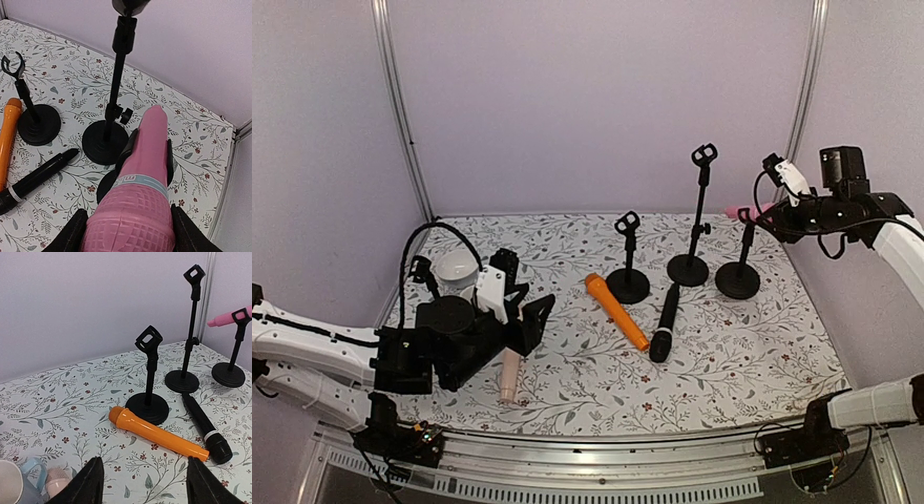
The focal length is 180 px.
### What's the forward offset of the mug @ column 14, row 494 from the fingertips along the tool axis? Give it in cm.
Approximately 2.7 cm.

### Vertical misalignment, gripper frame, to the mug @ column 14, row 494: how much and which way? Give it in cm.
You need 16.9 cm down.

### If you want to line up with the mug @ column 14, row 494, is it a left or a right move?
Left, I think.

